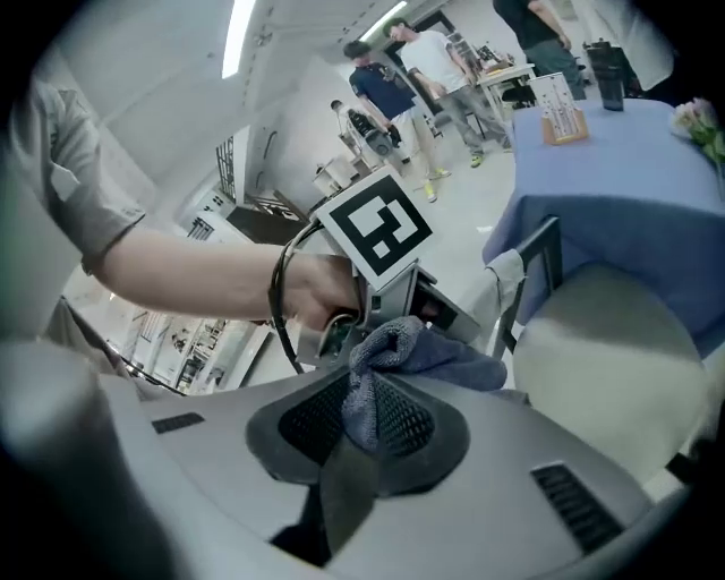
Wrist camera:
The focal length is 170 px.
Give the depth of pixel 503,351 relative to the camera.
37.4 cm, roughly.

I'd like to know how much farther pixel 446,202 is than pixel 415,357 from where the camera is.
131.4 cm, approximately.

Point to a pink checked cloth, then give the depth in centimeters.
I don't see the pink checked cloth anywhere in the frame.

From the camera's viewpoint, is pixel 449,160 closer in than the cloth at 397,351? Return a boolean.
false

